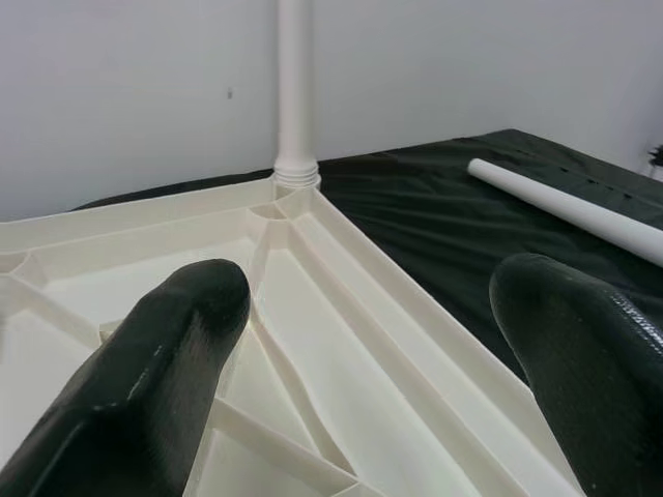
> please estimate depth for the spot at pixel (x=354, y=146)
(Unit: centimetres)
The z-distance from the camera to the spot at pixel (x=354, y=146) is 58.7 cm.
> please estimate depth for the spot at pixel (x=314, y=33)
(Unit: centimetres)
Measured from the camera, the spot at pixel (x=314, y=33) is 47.1 cm away.
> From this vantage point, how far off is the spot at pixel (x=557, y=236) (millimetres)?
The z-distance from the camera to the spot at pixel (x=557, y=236) is 454 mm.
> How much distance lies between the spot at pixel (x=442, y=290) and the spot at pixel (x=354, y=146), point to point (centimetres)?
In the real scene, the spot at pixel (x=442, y=290) and the spot at pixel (x=354, y=146) are separated by 29.0 cm, point to point.
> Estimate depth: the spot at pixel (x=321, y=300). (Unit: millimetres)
From where the picture was taken, the spot at pixel (x=321, y=300) is about 343 mm away.
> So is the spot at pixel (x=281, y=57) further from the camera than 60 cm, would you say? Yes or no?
No
